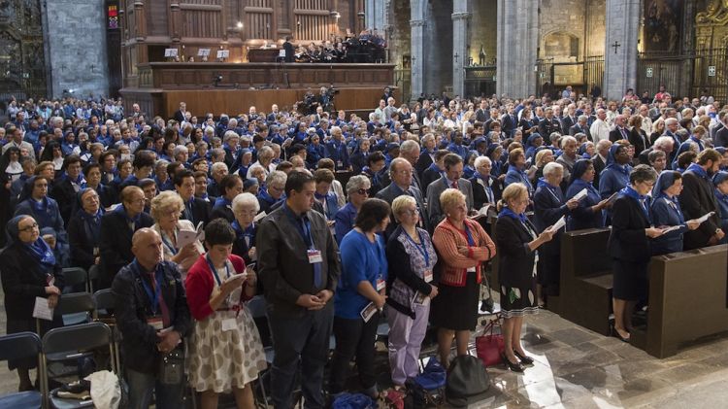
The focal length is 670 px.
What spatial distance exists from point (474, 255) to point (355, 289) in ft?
3.46

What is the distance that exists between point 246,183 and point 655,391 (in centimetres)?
457

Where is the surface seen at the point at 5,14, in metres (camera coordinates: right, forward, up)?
(-17.20, 32.16, 9.12)

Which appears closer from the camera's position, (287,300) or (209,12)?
(287,300)

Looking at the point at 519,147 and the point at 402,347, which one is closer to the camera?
the point at 402,347

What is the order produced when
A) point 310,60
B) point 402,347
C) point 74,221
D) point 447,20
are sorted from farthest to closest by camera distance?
point 447,20
point 310,60
point 74,221
point 402,347

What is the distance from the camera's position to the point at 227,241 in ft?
14.6

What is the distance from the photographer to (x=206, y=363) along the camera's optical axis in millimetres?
4488

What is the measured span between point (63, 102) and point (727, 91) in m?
26.3

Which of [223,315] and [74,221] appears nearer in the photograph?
[223,315]

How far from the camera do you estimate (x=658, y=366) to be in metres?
6.21

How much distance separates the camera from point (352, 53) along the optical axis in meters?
24.5

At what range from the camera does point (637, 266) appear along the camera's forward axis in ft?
21.9

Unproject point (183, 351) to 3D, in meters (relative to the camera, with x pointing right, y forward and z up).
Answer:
(-1.19, 4.44, -0.97)

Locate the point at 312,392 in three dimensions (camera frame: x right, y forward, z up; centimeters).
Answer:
(-39, 501, -141)

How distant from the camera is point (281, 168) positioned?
7953 millimetres

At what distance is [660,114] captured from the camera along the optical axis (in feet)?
58.0

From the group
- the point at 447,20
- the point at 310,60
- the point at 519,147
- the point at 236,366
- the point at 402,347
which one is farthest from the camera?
the point at 447,20

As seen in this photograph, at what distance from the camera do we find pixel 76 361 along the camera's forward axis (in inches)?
230

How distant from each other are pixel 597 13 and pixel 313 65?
15.9m

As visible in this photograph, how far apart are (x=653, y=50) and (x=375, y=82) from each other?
11.8m

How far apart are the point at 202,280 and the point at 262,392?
1139 millimetres

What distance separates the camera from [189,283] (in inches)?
175
